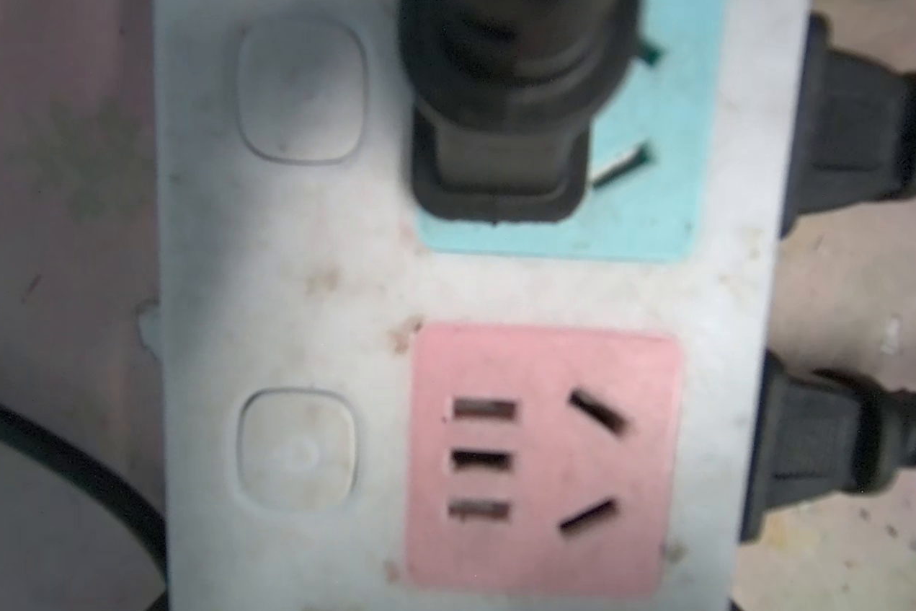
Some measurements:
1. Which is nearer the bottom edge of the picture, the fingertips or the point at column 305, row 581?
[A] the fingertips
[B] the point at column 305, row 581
[B] the point at column 305, row 581
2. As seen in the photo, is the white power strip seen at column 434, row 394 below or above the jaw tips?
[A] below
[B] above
[B] above
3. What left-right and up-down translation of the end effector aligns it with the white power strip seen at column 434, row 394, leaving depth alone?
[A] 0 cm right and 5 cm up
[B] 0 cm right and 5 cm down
[A] 0 cm right and 5 cm up
